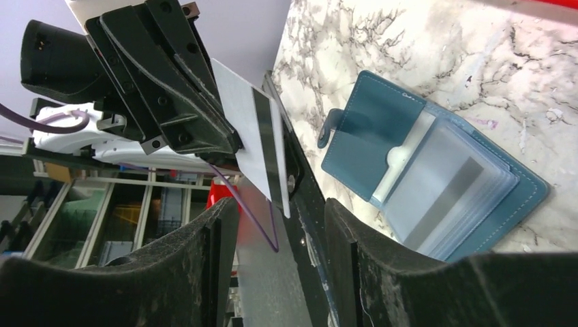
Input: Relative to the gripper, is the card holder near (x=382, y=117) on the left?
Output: Nope
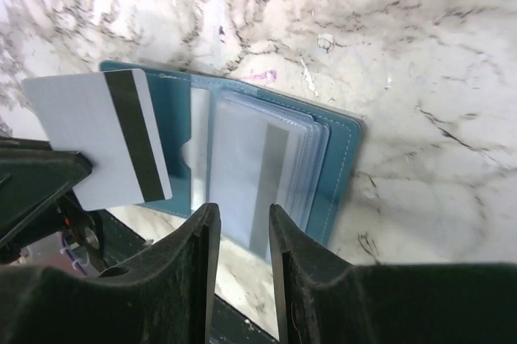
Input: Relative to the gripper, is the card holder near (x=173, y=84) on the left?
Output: Yep
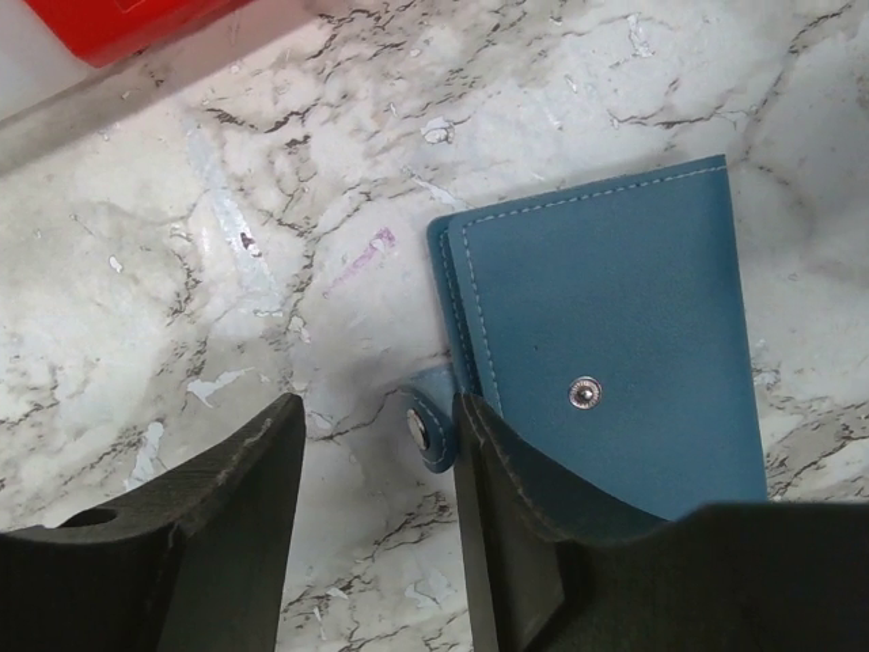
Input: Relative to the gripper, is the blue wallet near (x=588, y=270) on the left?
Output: Nope
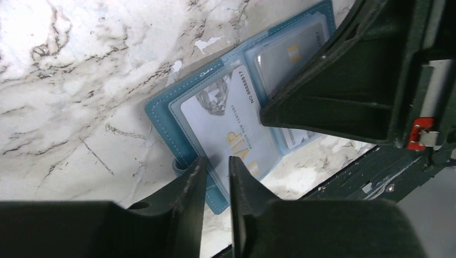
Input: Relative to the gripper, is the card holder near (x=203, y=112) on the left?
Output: Yep
